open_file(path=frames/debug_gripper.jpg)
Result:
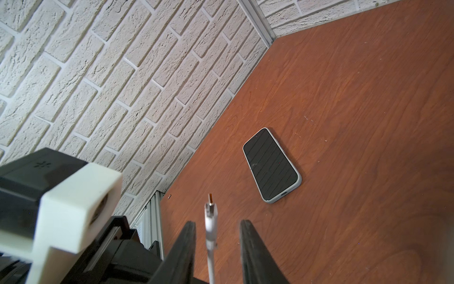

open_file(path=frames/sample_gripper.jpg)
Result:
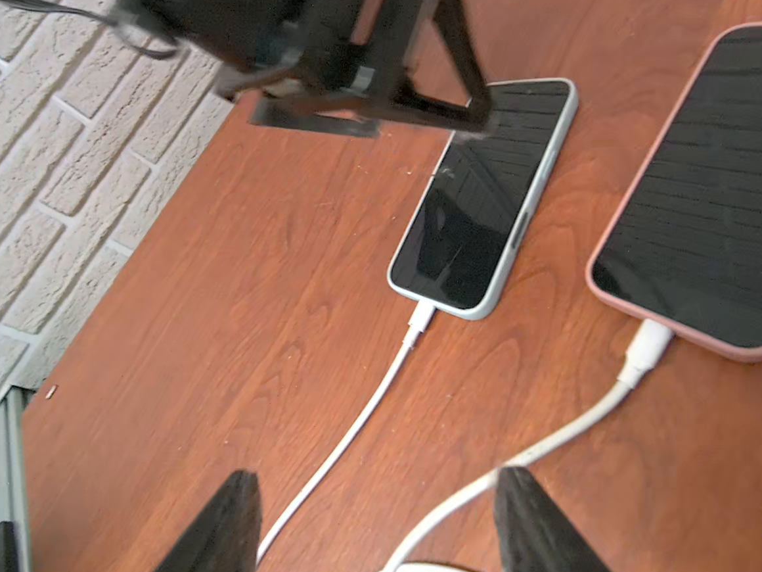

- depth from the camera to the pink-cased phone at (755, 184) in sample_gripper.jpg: 19cm
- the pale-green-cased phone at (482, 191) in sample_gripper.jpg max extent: 16cm
